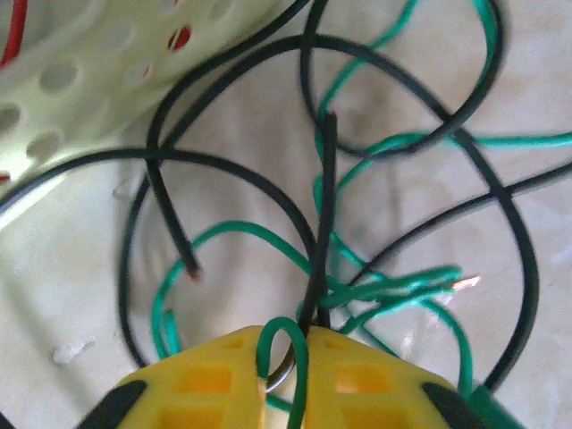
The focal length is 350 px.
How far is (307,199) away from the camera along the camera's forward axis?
11.3 cm

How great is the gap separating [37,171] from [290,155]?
0.08 meters

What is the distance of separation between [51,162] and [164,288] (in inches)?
2.03

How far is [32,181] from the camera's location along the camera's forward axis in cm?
10.4

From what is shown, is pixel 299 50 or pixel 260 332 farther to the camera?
pixel 299 50

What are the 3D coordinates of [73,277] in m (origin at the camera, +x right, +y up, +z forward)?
(-0.062, -0.018, 0.104)

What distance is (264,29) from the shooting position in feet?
0.39

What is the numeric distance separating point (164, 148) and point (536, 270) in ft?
0.41

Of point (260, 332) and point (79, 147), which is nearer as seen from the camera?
point (260, 332)

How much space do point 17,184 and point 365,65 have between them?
117 mm

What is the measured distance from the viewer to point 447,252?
113mm

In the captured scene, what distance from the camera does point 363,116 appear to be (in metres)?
0.12

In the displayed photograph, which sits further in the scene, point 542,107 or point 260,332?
point 542,107

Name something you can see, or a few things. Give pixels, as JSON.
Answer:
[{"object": "black cable", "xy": [328, 179]}, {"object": "green cable", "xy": [518, 139]}]

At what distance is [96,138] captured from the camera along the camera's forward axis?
0.11 metres

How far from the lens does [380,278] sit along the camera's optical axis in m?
0.11

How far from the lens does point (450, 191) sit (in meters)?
0.12

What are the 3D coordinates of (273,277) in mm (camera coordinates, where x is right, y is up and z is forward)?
(-2, -18, 108)
